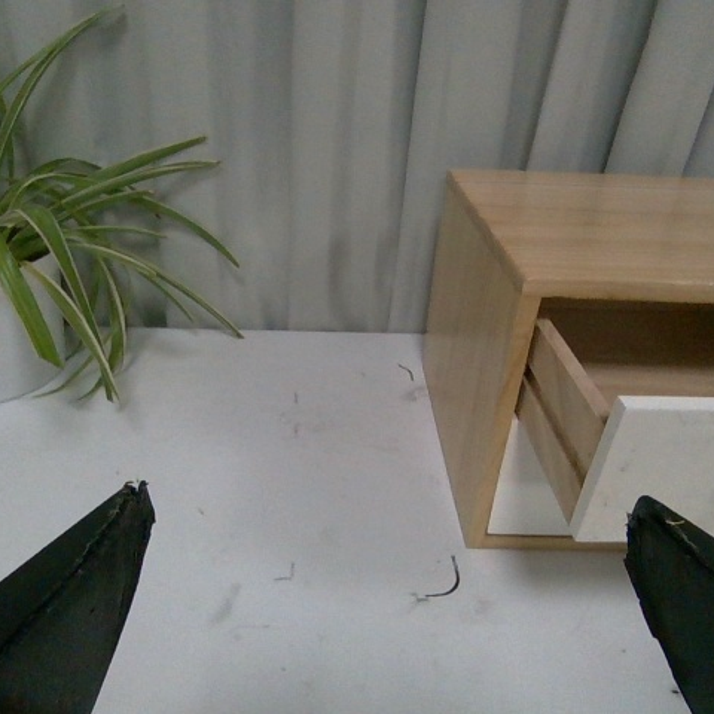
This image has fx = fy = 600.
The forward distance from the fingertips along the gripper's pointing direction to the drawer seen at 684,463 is 12.1 centimetres.
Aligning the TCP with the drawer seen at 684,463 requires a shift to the right.
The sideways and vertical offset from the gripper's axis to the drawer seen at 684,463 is 14.6 centimetres to the right and 9.4 centimetres down.
